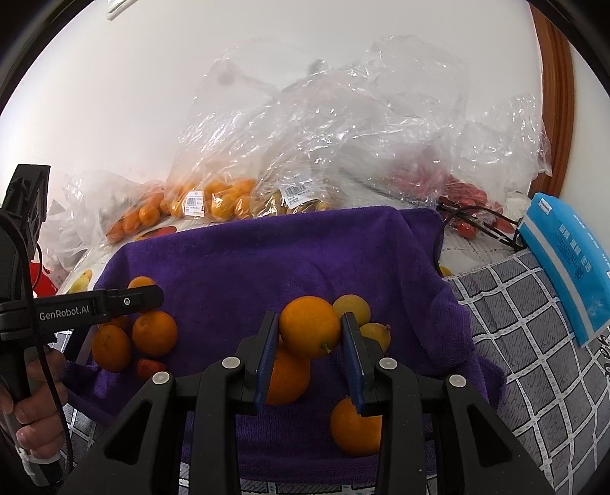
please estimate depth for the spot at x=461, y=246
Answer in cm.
21.2 cm
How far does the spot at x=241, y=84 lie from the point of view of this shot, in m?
0.217 m
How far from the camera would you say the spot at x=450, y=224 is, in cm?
23.3 cm
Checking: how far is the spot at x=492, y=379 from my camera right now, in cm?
10.0 cm
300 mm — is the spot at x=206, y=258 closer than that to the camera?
yes
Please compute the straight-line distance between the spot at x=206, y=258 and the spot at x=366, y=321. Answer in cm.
17.6 cm
